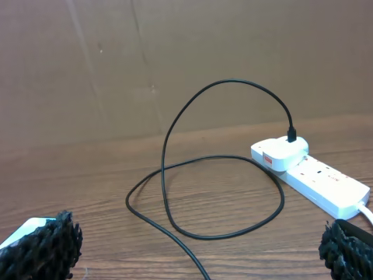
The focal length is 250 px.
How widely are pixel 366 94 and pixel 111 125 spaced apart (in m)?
0.626

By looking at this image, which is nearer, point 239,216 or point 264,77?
point 239,216

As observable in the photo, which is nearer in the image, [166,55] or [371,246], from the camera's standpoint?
[371,246]

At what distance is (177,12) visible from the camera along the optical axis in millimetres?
533

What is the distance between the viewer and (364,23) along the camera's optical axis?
1.592ft

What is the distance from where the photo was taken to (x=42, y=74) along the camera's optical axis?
0.639 m

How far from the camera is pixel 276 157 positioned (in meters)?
0.371

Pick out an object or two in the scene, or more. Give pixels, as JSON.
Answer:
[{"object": "cable", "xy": [194, 168]}]

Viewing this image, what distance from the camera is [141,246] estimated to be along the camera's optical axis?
336 mm

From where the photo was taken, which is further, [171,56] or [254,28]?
[171,56]

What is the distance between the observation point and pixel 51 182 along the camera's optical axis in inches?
21.15

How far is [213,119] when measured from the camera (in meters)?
0.626

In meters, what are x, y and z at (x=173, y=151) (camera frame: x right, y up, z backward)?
(-0.026, -0.026, -0.556)

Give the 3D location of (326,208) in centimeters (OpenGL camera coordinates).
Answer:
(18.4, -9.0, -31.7)

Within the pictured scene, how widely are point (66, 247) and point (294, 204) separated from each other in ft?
1.068

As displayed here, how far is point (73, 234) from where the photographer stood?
0.304ft

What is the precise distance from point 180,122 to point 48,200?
0.326 m

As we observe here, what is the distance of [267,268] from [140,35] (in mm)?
511
